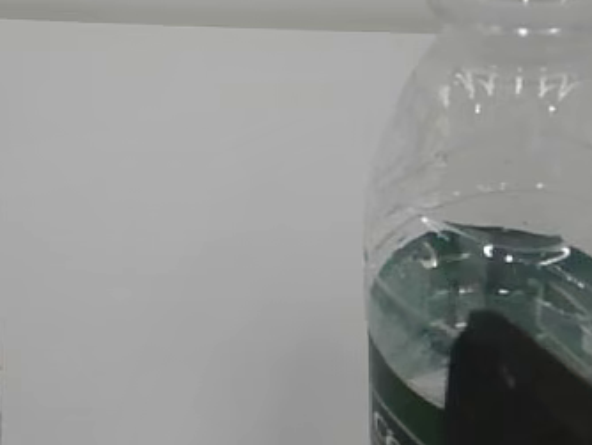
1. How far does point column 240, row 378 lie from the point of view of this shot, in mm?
Roughly 290 millimetres.
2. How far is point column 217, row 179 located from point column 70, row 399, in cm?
12.6 centimetres
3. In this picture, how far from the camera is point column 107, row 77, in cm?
Close to 45.7 centimetres.
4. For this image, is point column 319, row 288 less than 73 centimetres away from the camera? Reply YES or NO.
YES
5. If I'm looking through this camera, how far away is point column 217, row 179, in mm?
It's roughly 378 millimetres from the lens.
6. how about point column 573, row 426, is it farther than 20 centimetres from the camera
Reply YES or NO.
NO
